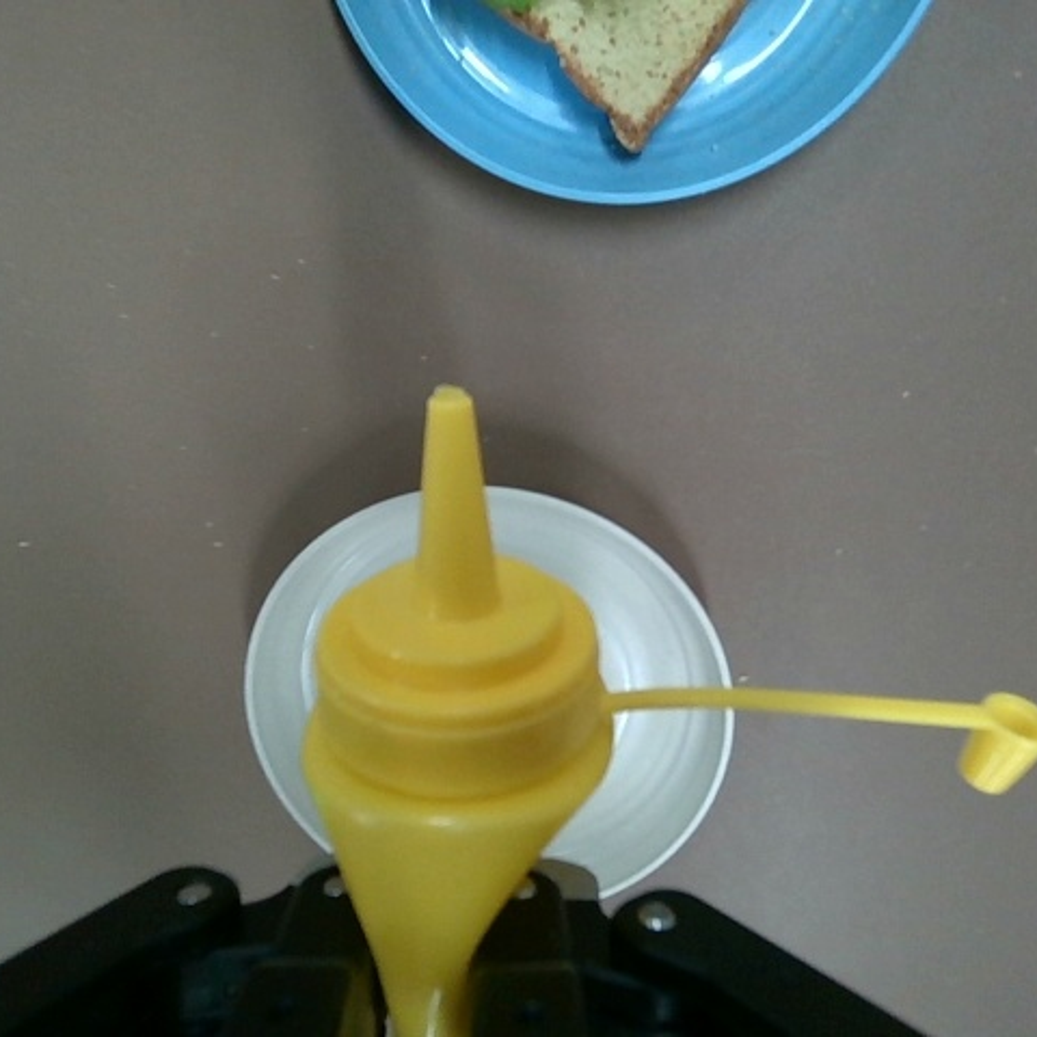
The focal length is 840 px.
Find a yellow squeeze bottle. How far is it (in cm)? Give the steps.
Pixel: (461, 724)
Opposite edges: (316, 658), (591, 789)
Size in pixels = sqrt((591 - 316)^2 + (789 - 658)^2) = 305 px
Physical size: about 3.8 cm
Distance = focal length * physical size / size in pixels = 840 * 3.8 / 305 = 10.5 cm
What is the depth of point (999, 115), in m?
0.280
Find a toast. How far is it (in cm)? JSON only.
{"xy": [634, 55], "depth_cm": 26.5}
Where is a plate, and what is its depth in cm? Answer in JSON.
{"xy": [796, 63], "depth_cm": 27.1}
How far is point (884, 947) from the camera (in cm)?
38.7
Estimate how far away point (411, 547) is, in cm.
33.5
